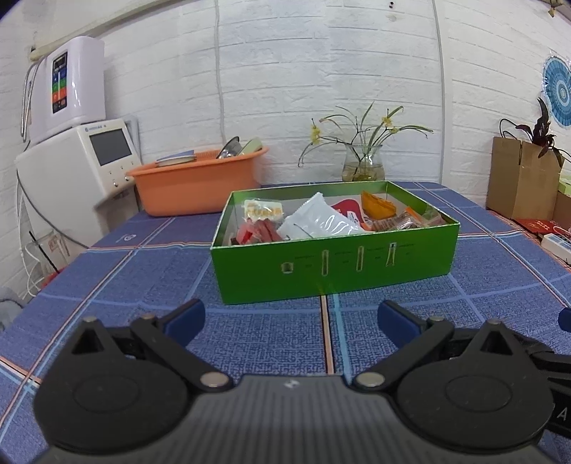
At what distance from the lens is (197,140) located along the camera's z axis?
0.72 meters

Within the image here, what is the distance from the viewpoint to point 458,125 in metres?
0.67

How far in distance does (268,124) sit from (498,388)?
2.493 ft

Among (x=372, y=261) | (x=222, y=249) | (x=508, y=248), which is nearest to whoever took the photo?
(x=222, y=249)

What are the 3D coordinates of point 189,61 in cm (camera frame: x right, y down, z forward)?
(-31.0, -52.2, 61.7)

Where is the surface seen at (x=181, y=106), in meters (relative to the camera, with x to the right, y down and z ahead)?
(-0.336, -0.393, 0.677)

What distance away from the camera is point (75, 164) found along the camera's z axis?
0.51m

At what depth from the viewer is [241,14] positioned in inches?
21.83

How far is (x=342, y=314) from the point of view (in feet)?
0.83

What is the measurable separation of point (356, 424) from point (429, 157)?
84.0 centimetres

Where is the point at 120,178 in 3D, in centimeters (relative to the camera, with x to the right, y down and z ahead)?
(-48.6, -16.5, 61.5)

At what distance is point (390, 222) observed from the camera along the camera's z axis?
0.970ft

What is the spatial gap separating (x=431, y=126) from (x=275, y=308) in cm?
72.6

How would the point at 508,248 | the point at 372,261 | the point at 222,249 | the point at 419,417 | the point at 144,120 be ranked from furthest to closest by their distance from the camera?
the point at 144,120, the point at 508,248, the point at 372,261, the point at 222,249, the point at 419,417

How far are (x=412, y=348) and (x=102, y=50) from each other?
97.0cm

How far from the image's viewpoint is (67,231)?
592 mm

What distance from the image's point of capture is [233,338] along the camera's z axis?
0.757 ft

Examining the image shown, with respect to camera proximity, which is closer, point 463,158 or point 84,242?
point 84,242

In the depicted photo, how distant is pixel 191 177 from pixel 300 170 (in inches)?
13.84

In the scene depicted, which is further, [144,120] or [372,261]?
[144,120]

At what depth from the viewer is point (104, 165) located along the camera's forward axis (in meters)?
0.56

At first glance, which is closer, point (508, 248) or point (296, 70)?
point (508, 248)

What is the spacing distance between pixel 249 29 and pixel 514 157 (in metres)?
0.87
